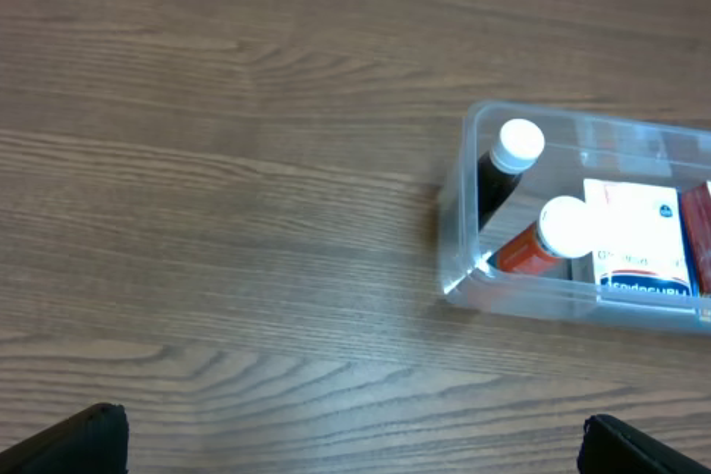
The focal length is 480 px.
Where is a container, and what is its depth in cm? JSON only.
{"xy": [603, 147], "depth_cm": 35.9}
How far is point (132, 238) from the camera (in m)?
0.36
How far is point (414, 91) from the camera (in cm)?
44.6
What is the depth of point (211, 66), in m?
0.43
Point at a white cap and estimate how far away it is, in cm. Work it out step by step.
Location: (518, 147)
Endpoints: (505, 172), (530, 122)
Size in pixels = √((530 - 505)² + (172 - 122)²) = 56 px
Real size ≈ 3.4 cm
Distance from the camera = focal length × real size / size in pixels = 480 × 3.4 / 56 = 29.1 cm
